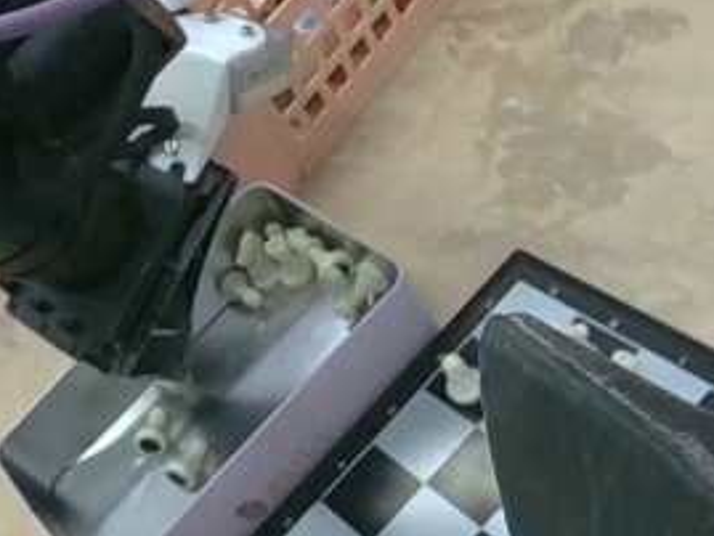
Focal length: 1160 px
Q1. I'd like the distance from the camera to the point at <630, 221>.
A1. 53.8 centimeters

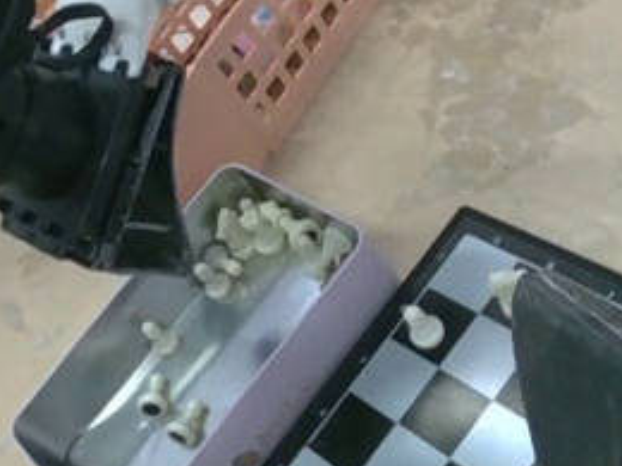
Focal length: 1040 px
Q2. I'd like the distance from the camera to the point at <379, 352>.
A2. 50.2 centimeters

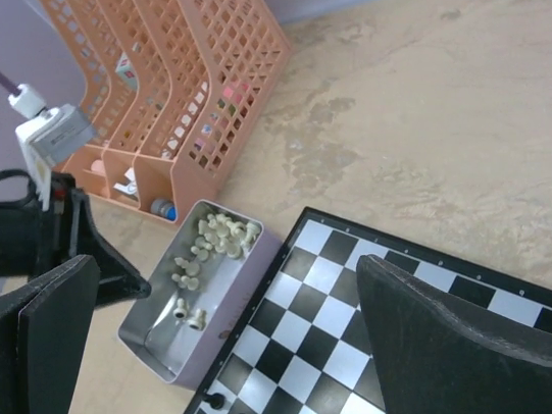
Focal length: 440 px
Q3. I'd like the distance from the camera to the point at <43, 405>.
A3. 9.9 centimeters

